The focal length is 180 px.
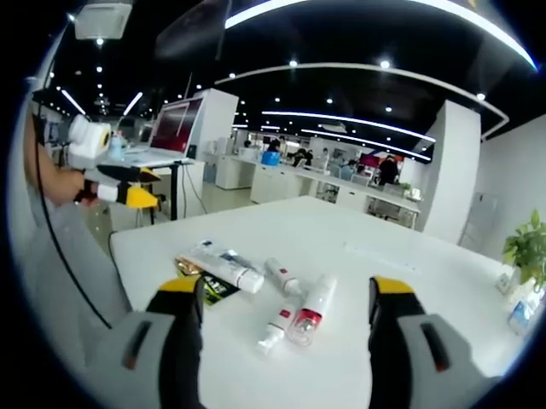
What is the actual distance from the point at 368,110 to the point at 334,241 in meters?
4.64

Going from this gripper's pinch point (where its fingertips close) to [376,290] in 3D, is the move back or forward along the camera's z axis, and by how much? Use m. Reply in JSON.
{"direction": "back", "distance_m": 0.042}

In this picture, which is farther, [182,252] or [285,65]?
[285,65]

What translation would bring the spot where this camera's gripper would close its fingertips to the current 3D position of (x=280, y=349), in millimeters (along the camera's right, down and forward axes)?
(-16, 157, 58)

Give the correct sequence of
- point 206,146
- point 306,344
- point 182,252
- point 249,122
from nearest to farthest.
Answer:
point 306,344 → point 182,252 → point 206,146 → point 249,122

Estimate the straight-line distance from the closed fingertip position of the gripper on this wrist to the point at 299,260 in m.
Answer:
0.33

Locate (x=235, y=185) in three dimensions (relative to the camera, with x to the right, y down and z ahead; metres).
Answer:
(-1.090, -0.320, 3.909)

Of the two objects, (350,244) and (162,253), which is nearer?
(162,253)

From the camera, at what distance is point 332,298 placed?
0.31 meters

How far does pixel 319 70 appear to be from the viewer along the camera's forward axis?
9.256ft

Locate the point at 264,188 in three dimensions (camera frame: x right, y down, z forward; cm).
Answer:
(-34.9, -19.4, 318.2)

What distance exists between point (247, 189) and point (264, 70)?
2768 millimetres

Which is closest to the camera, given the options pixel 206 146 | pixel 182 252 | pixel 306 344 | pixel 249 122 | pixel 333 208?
pixel 306 344

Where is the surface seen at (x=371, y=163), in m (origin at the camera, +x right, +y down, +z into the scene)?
(2.451, -1.017, 4.492)

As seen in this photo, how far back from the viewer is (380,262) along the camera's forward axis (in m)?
0.47

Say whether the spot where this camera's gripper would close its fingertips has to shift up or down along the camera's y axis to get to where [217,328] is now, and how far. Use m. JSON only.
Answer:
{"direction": "down", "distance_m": 0.136}

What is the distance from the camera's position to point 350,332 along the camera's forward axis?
22.5 cm

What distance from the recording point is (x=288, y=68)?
107.11 inches

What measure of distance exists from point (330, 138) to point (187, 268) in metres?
5.60

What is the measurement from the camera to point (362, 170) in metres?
4.26

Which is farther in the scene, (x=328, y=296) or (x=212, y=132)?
(x=212, y=132)

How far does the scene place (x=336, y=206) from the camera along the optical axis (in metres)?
1.09

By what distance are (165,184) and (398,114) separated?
16.392ft

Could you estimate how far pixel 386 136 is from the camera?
4.69m

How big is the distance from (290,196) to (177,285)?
291.4cm

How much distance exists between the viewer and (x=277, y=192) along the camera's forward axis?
3.04 metres

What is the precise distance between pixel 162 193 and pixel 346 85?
3931 mm
